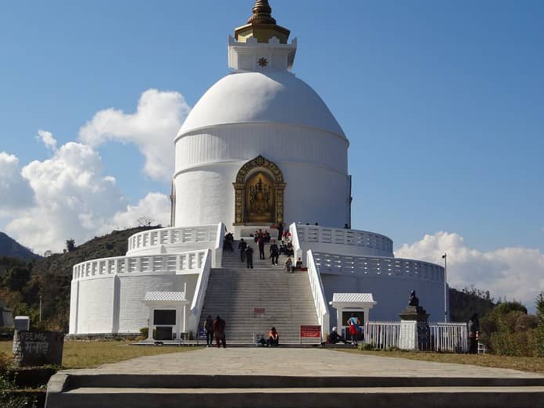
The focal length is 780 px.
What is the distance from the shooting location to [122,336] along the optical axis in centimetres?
3105

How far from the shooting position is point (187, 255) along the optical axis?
31001mm

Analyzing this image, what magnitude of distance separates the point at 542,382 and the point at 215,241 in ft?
83.7

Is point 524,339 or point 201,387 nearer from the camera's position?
point 201,387

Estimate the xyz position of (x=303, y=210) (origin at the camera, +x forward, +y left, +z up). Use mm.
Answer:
(40480, -1641, -343)

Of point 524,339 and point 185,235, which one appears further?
point 185,235

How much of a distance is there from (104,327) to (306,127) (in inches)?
615

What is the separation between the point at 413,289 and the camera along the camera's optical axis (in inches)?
1306

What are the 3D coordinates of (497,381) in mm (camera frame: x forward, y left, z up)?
(10158, -2941, -2319)

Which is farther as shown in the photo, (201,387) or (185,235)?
(185,235)

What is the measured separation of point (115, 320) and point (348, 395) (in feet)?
78.7

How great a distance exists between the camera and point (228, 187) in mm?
40430

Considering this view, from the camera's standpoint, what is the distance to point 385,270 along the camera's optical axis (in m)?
32.4

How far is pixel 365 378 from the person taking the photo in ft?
33.1

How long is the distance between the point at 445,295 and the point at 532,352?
18.2m

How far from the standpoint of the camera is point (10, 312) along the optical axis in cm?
3225

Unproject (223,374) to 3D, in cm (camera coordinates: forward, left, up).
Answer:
(1019, 63, -221)

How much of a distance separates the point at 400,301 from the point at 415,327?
11963 millimetres

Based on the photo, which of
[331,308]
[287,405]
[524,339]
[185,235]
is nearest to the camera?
[287,405]

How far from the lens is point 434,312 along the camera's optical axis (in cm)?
3496

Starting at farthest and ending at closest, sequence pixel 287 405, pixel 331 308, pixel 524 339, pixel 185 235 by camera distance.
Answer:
pixel 185 235, pixel 331 308, pixel 524 339, pixel 287 405

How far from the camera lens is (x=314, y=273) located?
1123 inches

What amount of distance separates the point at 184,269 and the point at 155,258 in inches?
59.9
